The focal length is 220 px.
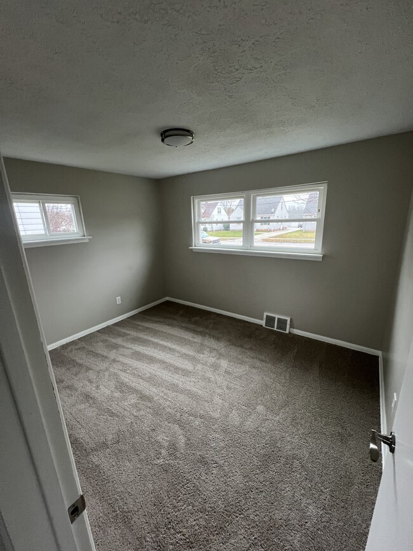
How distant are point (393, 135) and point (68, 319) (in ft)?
13.8

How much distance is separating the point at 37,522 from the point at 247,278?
10.1 ft

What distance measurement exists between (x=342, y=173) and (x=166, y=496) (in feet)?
10.2

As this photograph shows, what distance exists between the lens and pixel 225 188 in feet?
10.6

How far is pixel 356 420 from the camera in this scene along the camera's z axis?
1774 mm

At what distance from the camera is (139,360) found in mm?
2604

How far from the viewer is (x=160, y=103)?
1.35 metres

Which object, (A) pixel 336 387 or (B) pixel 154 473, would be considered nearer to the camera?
(B) pixel 154 473

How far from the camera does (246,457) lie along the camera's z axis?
60.1 inches

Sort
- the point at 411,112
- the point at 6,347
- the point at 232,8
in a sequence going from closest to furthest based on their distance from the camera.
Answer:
1. the point at 6,347
2. the point at 232,8
3. the point at 411,112

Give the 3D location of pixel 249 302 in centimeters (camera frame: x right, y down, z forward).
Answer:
(65, 42, 339)

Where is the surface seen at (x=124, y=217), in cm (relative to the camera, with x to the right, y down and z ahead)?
(-129, -91, 351)

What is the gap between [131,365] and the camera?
2508 mm

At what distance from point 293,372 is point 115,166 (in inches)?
128

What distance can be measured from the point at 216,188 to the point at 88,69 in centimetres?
241

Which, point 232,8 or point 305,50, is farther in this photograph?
point 305,50

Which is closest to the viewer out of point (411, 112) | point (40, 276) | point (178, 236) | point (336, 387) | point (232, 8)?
point (232, 8)

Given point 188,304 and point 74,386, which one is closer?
point 74,386

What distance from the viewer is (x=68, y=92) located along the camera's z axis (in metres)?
1.21

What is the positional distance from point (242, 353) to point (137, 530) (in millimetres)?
1753

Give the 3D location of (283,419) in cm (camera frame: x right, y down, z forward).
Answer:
(63, 117, 181)

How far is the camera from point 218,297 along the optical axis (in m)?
3.73

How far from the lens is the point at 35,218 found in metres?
2.66
